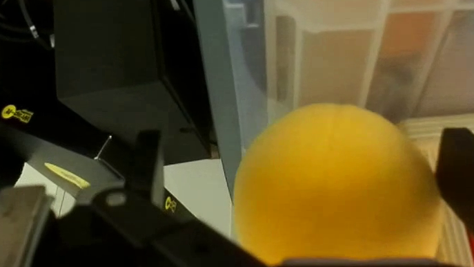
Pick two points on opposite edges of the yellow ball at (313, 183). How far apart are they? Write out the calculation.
True span: about 6.2 cm
Edge pixels: (234, 186), (435, 179)
Apparent span = sqrt((435 - 234)^2 + (186 - 179)^2) = 201 px
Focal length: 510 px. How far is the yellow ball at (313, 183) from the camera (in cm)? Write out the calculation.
Depth = focal length * true span / apparent span = 510 * 6.2 / 201 = 15.7 cm
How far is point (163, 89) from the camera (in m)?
0.268
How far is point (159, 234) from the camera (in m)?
0.095
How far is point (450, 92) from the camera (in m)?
0.178
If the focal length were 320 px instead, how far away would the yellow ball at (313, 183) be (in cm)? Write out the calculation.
Depth = focal length * true span / apparent span = 320 * 6.2 / 201 = 9.9 cm
